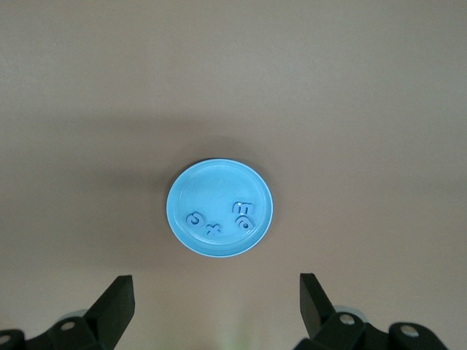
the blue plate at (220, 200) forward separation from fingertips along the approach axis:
37.8 centimeters
